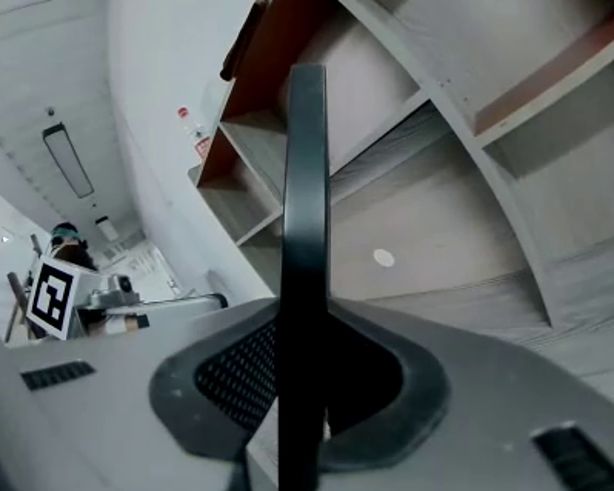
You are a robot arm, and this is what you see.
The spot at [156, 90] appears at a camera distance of 0.788 metres.
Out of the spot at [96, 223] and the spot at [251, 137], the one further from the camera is the spot at [96, 223].
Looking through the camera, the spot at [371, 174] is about 0.398 metres away.
